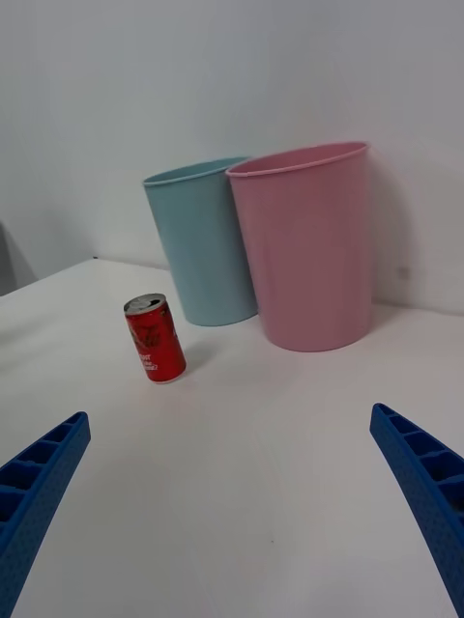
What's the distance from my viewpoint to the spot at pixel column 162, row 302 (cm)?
Roughly 44.4 cm.
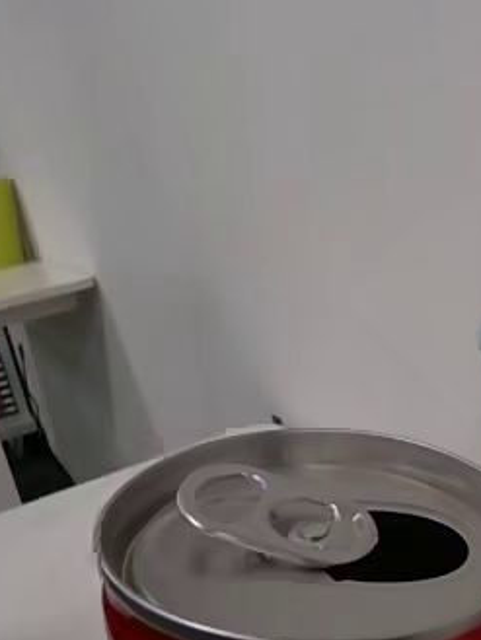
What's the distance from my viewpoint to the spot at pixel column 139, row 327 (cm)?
Roughly 135.5 cm.
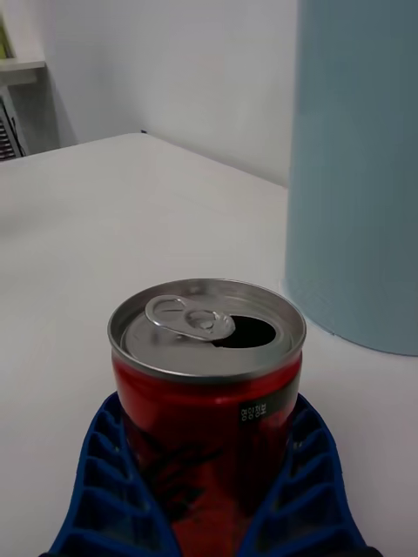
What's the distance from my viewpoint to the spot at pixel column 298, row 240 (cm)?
Roughly 22.4 cm.
